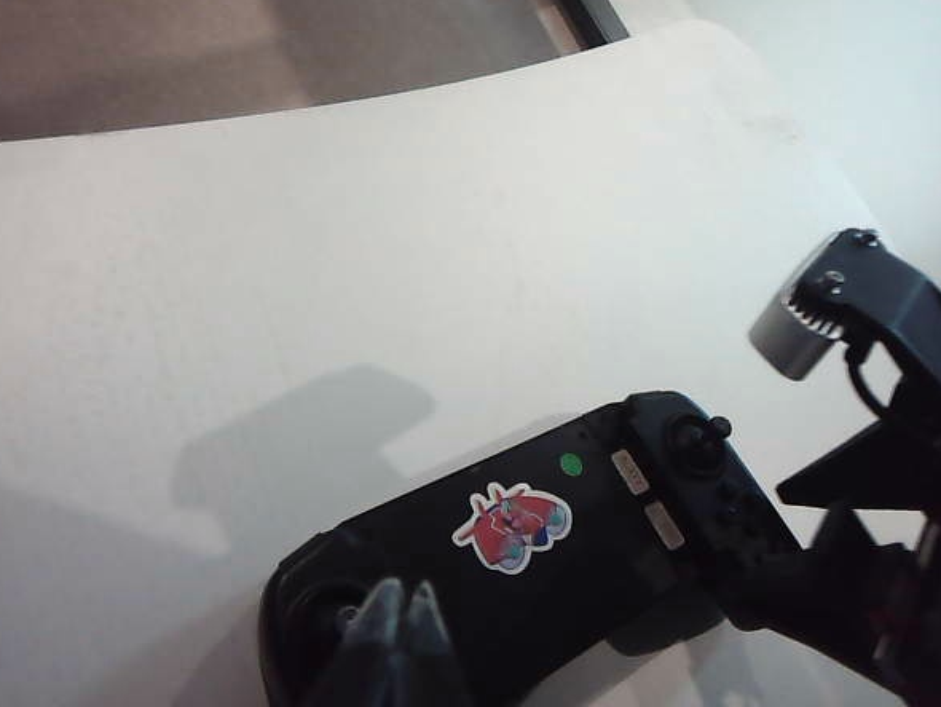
Side offset from my fingertips to the red cartoon sticker?

right 2.4 cm

Robot, how far forward along the gripper's axis is the red cartoon sticker from your fingertips?

around 14.3 cm

